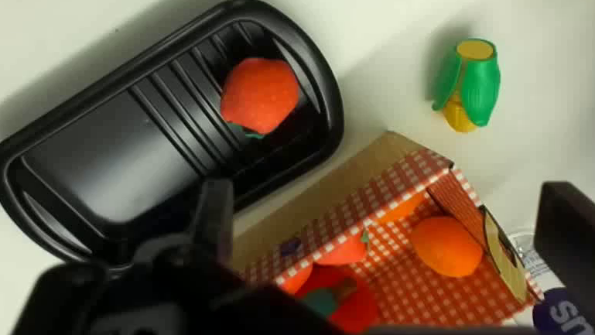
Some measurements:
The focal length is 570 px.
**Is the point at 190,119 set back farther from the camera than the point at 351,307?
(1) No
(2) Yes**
(1) No

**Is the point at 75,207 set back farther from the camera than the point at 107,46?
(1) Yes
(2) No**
(1) Yes

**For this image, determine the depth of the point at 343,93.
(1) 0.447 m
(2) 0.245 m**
(1) 0.447 m

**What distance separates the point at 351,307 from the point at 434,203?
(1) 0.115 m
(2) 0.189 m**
(1) 0.115 m

